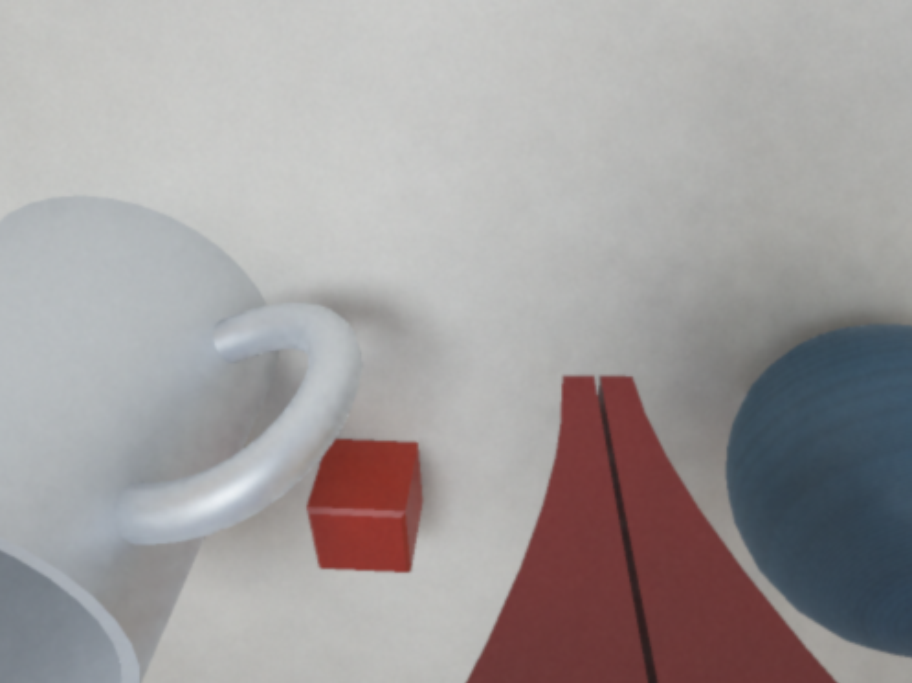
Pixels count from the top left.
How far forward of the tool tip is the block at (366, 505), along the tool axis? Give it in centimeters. 4.9
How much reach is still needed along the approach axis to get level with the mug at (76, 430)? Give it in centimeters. 1.5
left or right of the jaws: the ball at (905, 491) right
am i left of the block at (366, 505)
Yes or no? No.
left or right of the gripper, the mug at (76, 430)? left
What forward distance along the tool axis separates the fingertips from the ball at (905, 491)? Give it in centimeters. 1.6
